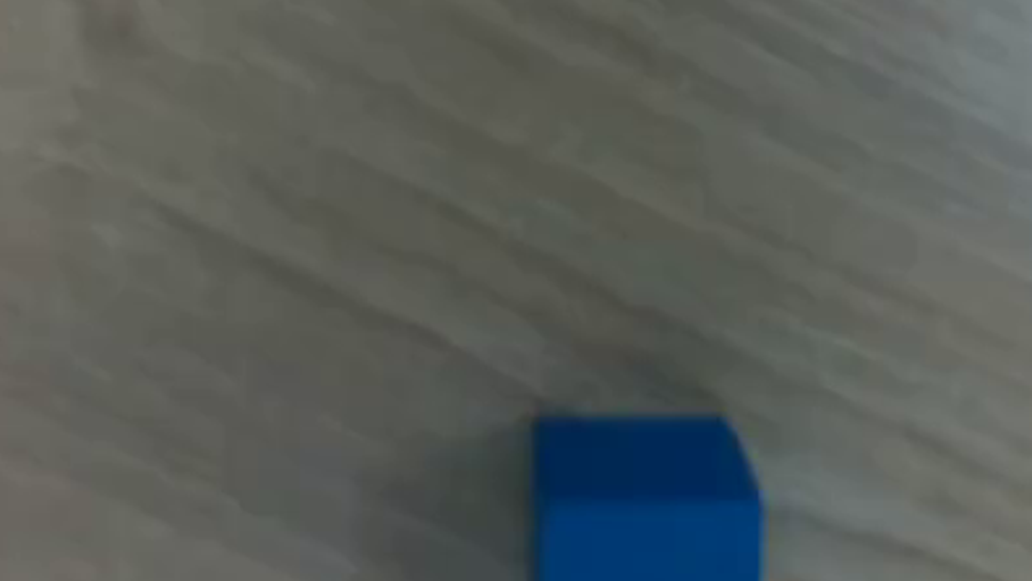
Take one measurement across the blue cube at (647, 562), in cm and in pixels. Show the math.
Real span ≈ 2.6 cm
Endpoints: (535, 562), (762, 562)
Apparent span = 762 − 535 = 227 px
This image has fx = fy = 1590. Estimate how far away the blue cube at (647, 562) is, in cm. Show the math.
Distance = focal length × real span ÷ apparent span = 1590 × 2.6 ÷ 227 = 18.2 cm
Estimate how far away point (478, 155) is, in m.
0.197
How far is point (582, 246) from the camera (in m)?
0.200
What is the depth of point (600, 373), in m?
0.203
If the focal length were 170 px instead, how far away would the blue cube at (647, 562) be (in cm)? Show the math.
Distance = focal length × real span ÷ apparent span = 170 × 2.6 ÷ 227 = 1.9 cm
